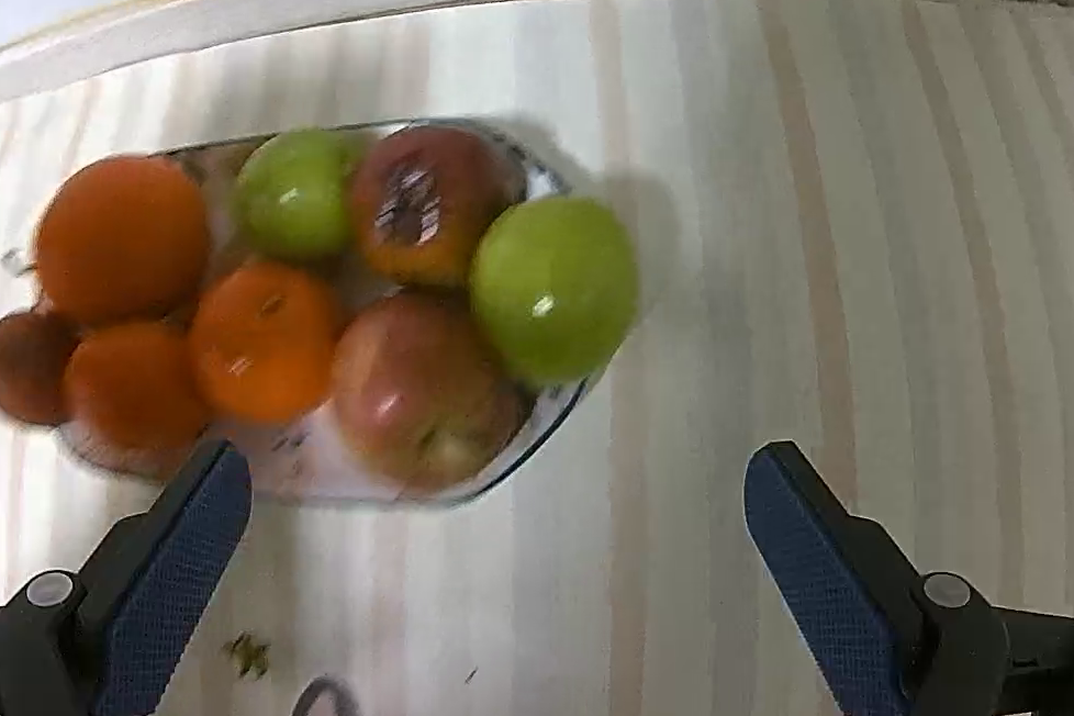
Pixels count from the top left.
Question: What gripper opening do I need for the green apple at (557, 276)?
Options: 1.0 inches | 2.1 inches | 4.2 inches
Answer: 2.1 inches

Question: gripper aperture needed for the red apple at (423, 400)?
Options: 2.1 inches | 1.3 inches
Answer: 2.1 inches

Question: How far is the green apple at (557, 276) from where the picture was taken?
Options: 4.9 inches | 7.9 inches
Answer: 7.9 inches

Question: How far off is the red apple at (423, 400) from whoever took this picture?
Options: 8.0 inches | 35.2 inches | 16.8 inches
Answer: 8.0 inches

Question: Can you estimate how far the red apple at (423, 400) is from the green apple at (557, 276)?
Options: 2.2 inches | 1.1 inches | 0.3 inches | 0.5 inches
Answer: 2.2 inches

